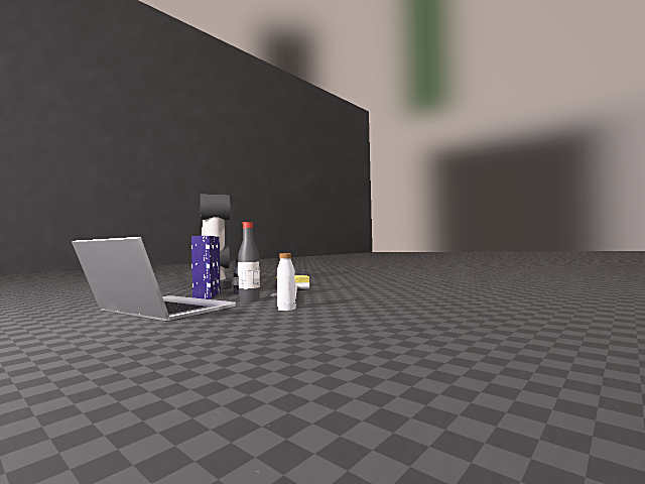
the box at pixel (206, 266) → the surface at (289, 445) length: 869 millimeters
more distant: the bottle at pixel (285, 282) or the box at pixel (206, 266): the box
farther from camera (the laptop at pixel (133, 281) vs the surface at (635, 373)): the laptop at pixel (133, 281)
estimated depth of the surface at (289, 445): 280 millimeters
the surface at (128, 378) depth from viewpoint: 432 millimeters
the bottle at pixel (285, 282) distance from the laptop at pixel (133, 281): 343 millimeters
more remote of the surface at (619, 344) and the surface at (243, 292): the surface at (243, 292)
